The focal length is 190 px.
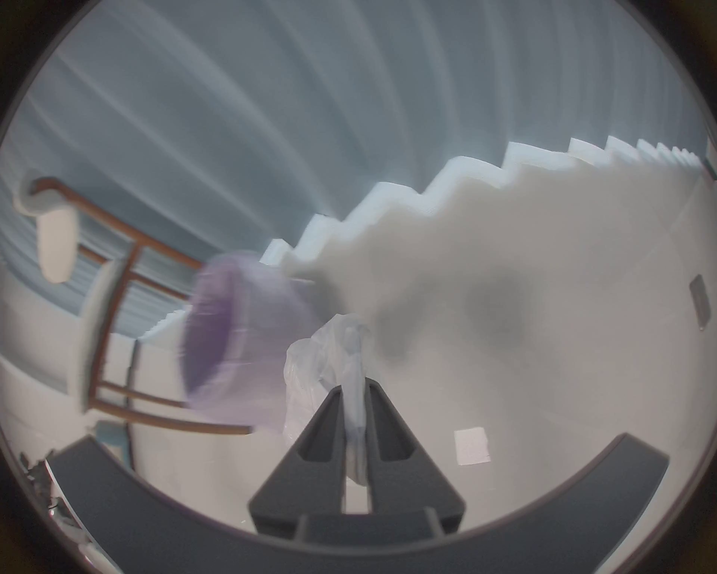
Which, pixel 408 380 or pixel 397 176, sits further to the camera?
pixel 397 176

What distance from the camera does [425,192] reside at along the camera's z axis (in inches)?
16.51

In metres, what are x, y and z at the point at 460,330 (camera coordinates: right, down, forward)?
(0.167, 0.070, 0.288)

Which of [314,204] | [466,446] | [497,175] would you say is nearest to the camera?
[466,446]

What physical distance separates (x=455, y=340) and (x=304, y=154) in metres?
0.426

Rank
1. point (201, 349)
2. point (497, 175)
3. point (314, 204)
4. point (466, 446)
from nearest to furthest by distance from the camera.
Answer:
1. point (466, 446)
2. point (201, 349)
3. point (497, 175)
4. point (314, 204)

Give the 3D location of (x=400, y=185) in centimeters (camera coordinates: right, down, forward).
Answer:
(10.9, -25.7, 45.0)

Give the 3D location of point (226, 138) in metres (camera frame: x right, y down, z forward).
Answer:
(-0.269, -0.304, 0.285)

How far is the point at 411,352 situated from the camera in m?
0.314

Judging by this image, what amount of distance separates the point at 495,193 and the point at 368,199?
30.6cm

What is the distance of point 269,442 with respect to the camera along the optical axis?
0.376m

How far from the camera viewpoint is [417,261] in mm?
370

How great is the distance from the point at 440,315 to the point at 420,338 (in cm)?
5.2

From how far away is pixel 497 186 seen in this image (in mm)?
334

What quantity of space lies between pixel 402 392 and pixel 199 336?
369 mm

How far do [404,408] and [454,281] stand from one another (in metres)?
0.233

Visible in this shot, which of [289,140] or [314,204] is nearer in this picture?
[289,140]

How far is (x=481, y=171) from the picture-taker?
362mm

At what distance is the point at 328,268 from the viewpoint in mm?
480

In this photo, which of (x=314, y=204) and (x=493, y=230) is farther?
(x=314, y=204)

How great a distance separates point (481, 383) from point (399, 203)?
0.412 metres

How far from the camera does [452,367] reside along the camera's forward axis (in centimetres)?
27.3

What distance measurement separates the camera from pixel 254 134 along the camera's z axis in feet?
1.005
